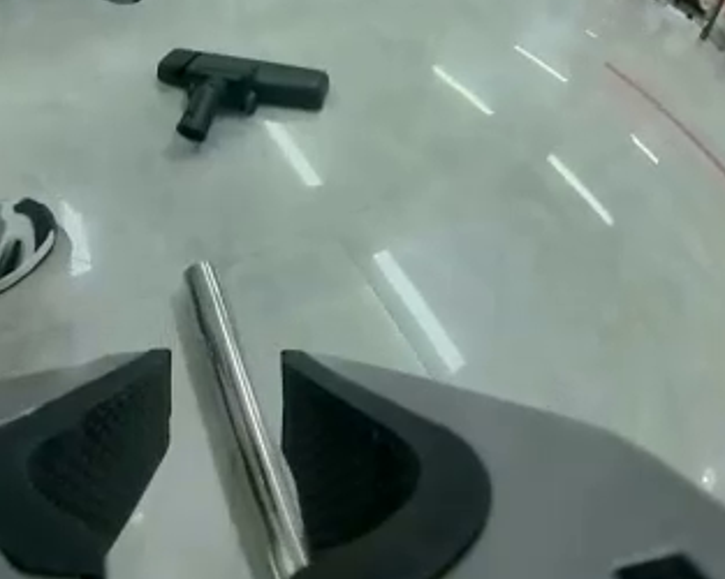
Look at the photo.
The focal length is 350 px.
Tell me how far into the scene the chrome wand sits, measured from the camera. Measure in mm. Answer in JSON.
Answer:
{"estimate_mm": 246}
depth from camera for pixel [325, 40]
Measure in mm. Answer in JSON.
Answer:
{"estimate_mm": 512}
